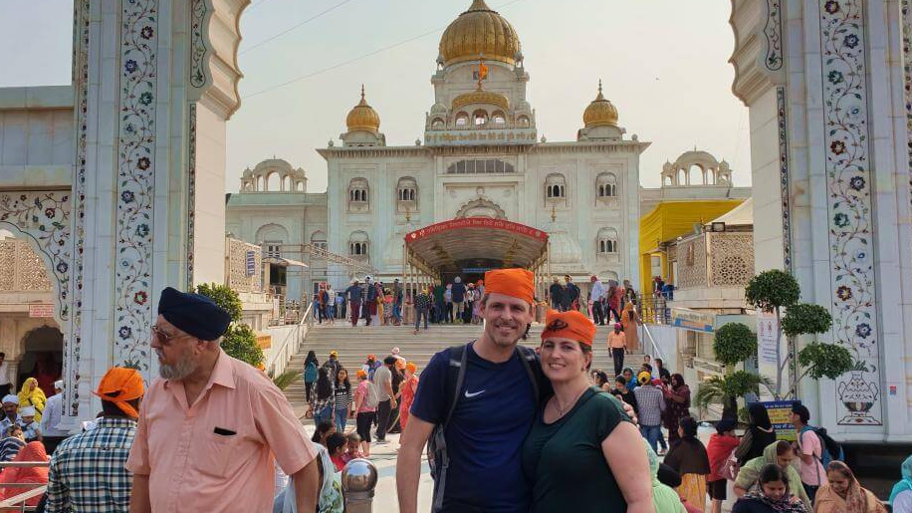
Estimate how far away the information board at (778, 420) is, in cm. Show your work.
Opposite edges: (778, 399), (778, 439)
Real size ~ 28.1 cm
Size in pixels = 439 - 399 = 40 px
Focal length ~ 850 px
Depth = focal length * real size / size in pixels = 850 * 28.1 / 40 = 597.1 cm
